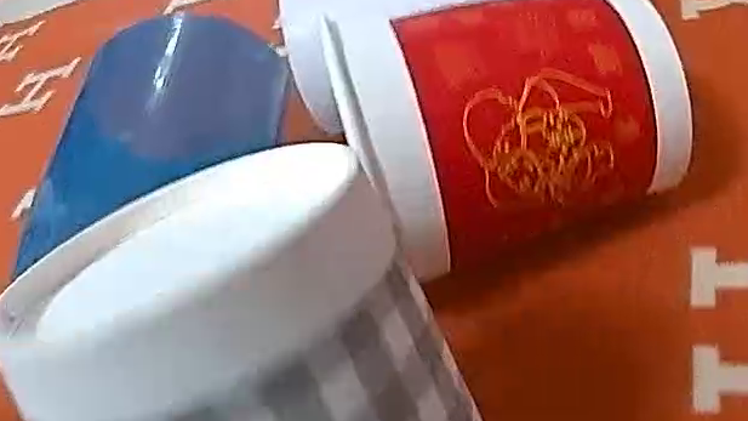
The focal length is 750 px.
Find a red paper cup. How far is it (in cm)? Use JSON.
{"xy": [507, 120], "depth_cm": 14.9}
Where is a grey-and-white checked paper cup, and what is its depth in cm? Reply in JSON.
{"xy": [230, 377], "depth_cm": 7.2}
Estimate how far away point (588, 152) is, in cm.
15.3
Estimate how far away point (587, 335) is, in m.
0.167
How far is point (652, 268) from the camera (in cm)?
17.2
